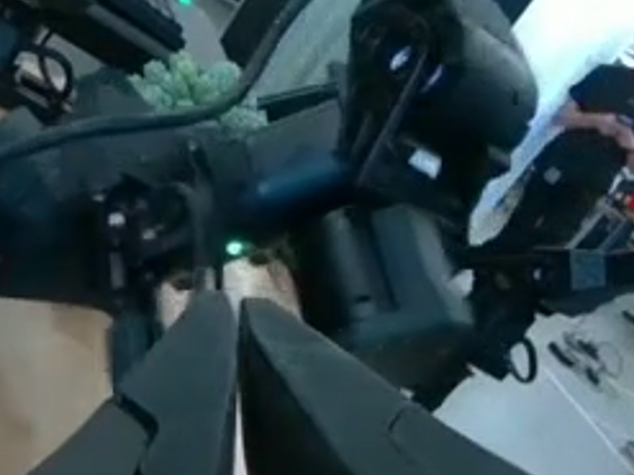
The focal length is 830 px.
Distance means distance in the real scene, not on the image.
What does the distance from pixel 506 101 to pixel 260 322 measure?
0.274 m

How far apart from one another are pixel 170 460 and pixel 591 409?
3.909 metres

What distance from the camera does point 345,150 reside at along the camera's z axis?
35.4 cm

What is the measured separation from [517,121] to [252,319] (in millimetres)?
277

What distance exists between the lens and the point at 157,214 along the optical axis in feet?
1.171

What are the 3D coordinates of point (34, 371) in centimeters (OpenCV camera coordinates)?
(-11.8, 5.6, 33.6)

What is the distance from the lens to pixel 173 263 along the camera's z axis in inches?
13.65

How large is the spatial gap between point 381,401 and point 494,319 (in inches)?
32.69

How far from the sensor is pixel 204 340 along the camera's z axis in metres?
0.089

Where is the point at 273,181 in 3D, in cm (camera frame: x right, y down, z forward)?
(-2.0, -2.4, 36.1)

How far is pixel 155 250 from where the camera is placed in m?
0.349

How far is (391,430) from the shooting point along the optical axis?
2.82 inches

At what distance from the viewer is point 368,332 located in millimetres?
312

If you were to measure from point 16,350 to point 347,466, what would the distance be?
302mm

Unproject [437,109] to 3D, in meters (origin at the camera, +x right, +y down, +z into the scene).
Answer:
(0.046, -0.051, 0.341)

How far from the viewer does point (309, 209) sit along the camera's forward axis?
354 millimetres

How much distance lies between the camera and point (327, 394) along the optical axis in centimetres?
7.8

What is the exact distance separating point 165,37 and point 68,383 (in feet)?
2.181
